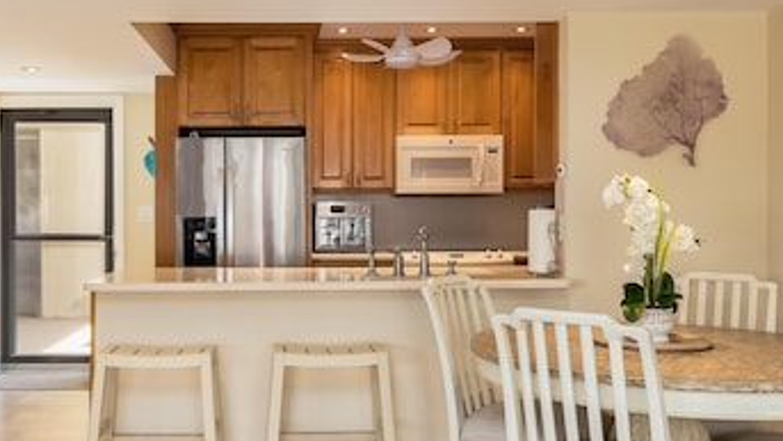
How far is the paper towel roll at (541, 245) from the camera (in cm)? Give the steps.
Edge pixels: (542, 207), (541, 275)
Physical size ≈ 30.5 cm
Apparent size = √((542 - 541)² + (275 - 207)²) = 68 px
Focal length ≈ 870 px
Depth = focal length × physical size / apparent size = 870 × 30.5 / 68 = 390.2 cm
